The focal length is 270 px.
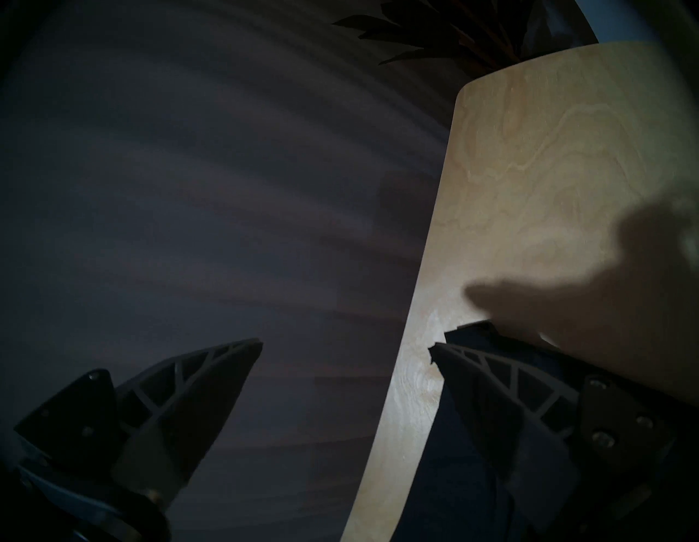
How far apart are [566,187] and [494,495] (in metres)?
0.242

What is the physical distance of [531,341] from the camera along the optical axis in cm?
18.6

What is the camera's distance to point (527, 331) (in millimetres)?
190

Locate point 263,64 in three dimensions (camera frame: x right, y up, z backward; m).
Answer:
(-0.214, 0.531, -0.621)

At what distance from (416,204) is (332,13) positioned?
2.198 feet

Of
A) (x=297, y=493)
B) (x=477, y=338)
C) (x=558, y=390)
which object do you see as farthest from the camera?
(x=297, y=493)

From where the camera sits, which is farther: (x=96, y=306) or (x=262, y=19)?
(x=262, y=19)

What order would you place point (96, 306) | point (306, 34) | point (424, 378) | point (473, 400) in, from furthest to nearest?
1. point (306, 34)
2. point (96, 306)
3. point (424, 378)
4. point (473, 400)

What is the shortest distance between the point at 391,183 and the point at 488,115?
0.638 metres

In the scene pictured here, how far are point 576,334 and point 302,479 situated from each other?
1074 mm

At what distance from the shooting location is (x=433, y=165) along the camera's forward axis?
3.139 ft

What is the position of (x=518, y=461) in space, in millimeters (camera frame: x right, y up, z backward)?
(45, -50, -58)

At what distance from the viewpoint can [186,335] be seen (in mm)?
647

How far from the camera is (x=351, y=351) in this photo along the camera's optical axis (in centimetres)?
91.0

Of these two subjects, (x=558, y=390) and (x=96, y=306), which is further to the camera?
(x=96, y=306)

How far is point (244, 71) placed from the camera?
60.3cm

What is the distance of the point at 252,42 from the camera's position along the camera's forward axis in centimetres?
59.7

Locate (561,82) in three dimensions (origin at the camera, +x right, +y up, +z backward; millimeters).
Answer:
(194, 167, -188)

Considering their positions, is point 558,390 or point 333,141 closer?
point 558,390

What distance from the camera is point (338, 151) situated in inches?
30.19

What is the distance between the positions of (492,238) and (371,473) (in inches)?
11.53

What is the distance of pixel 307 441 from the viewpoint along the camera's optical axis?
0.873m

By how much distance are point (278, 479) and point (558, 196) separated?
110.2 cm
